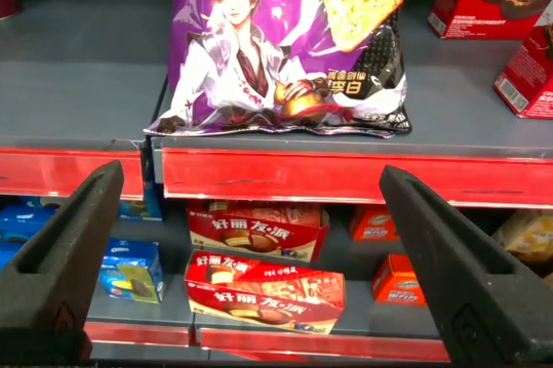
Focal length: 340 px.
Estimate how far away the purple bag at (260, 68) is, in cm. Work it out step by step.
True span ≈ 15.5 cm
Opposite edges: (169, 68), (403, 68)
Span in the image = 403 - 169 = 234 px
Depth = focal length * true span / span in the image = 340 * 15.5 / 234 = 22.5 cm
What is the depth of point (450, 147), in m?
0.24
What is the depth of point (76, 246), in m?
0.08
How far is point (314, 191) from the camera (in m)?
0.25
